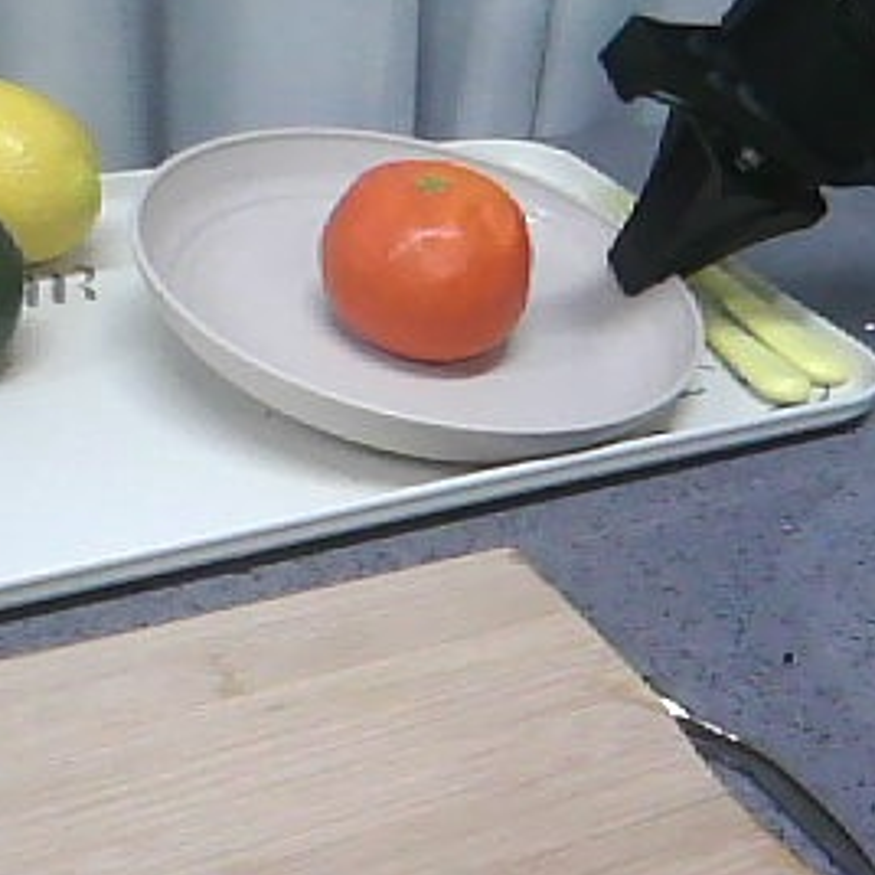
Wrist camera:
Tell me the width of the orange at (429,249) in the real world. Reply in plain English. Somewhere near 7.0 centimetres.
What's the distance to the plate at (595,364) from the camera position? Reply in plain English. About 58.3 centimetres.
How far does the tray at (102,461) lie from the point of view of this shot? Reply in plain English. 49.6 centimetres, roughly.
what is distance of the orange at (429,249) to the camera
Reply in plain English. Estimated at 52.0 centimetres.
